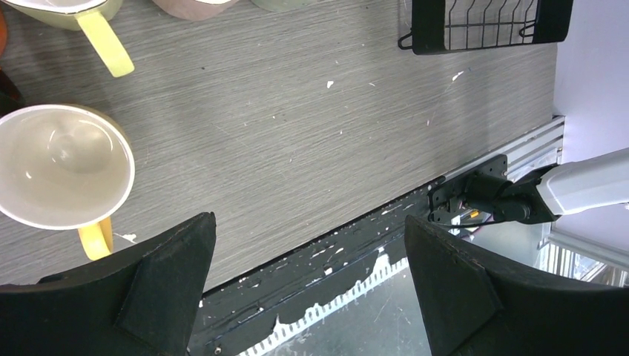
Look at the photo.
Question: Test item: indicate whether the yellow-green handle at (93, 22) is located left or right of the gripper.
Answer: left

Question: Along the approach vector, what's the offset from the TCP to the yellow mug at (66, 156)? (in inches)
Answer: approx. 4.4 inches

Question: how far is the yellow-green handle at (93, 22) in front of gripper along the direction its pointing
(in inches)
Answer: approx. 4.5 inches

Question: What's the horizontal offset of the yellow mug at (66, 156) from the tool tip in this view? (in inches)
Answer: left: 8.4 inches

